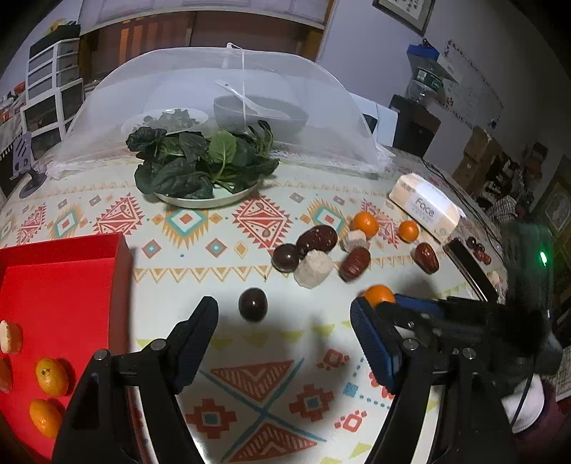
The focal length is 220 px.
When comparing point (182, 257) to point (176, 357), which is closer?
point (176, 357)

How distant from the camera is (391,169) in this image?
50.8 centimetres

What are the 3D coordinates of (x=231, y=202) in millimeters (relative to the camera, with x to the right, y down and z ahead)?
(-68, -48, 271)

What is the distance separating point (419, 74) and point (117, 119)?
1735mm

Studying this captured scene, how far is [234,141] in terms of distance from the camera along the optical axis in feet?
0.830

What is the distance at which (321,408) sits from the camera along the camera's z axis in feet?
0.442

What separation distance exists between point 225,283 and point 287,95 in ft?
1.258

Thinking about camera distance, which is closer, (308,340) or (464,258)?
(308,340)

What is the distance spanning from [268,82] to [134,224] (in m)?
0.368

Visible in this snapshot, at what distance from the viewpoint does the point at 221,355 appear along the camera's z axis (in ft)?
0.492

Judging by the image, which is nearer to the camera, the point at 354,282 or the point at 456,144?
the point at 354,282

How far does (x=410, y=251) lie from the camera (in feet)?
0.956

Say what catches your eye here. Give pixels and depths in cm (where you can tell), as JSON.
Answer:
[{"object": "dark round fruit", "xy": [252, 303], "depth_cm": 16.4}, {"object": "tissue pack", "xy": [424, 207], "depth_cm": 32.7}, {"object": "mesh food cover", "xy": [228, 106]}, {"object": "red tray", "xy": [60, 289]}]

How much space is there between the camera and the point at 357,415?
132 millimetres

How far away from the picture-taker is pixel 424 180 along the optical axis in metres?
0.352

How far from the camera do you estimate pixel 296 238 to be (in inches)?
10.05

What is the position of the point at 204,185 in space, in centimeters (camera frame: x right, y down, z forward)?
(-9.4, -6.5, 24.0)

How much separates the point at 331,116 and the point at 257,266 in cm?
33.1
